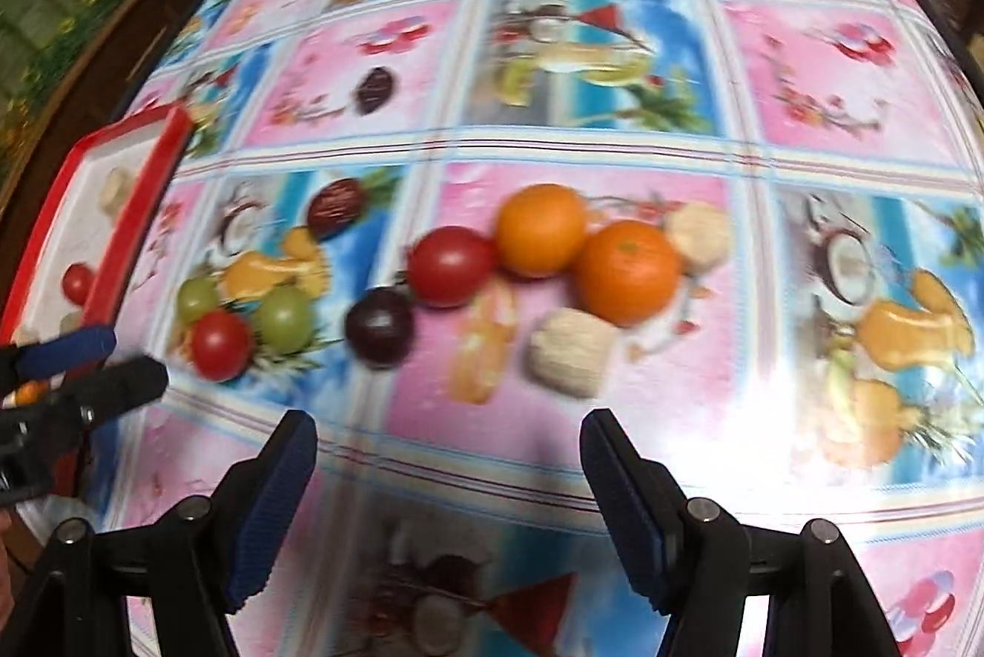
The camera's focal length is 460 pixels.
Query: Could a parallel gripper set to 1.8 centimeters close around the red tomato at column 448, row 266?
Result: No.
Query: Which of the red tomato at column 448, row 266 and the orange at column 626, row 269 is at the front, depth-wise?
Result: orange
